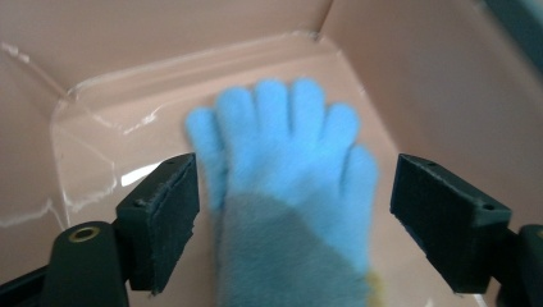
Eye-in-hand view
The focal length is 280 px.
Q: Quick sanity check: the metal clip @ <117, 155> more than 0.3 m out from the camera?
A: no metal clip visible
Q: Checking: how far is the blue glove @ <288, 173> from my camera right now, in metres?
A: approximately 0.128 m
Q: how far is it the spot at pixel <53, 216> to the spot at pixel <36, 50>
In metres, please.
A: approximately 0.075 m
